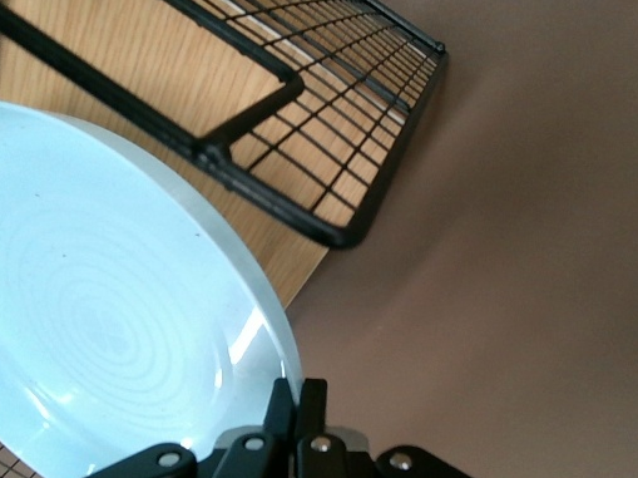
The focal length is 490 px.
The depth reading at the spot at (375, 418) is 461 mm.
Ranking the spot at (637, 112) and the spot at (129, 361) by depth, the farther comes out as the spot at (637, 112).
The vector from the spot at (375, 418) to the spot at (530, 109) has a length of 311 mm.
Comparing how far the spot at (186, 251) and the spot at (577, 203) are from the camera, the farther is the spot at (577, 203).
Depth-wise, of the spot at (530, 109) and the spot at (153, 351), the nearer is the spot at (153, 351).
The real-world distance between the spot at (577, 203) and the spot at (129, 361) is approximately 280 mm.
